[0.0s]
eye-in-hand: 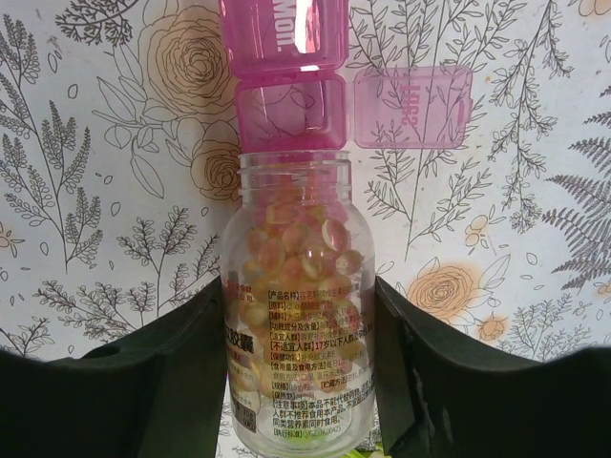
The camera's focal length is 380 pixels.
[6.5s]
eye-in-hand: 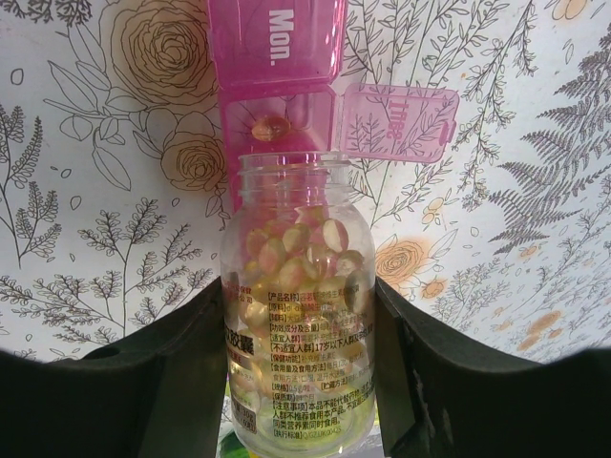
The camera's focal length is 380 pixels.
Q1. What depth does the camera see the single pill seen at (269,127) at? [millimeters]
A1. Roughly 123 mm

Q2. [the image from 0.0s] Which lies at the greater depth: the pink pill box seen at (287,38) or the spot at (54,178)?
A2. The spot at (54,178)

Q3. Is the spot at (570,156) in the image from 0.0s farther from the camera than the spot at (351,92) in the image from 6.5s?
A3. Yes

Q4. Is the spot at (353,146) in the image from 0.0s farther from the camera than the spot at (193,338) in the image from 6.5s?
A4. Yes

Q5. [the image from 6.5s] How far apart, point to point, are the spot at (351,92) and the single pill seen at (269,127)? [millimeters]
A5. Roughly 45 mm

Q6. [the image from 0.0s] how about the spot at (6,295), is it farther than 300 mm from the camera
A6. No

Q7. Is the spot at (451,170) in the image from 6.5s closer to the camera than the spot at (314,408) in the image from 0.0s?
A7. No

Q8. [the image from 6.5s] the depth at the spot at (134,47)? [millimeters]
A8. Roughly 116 mm

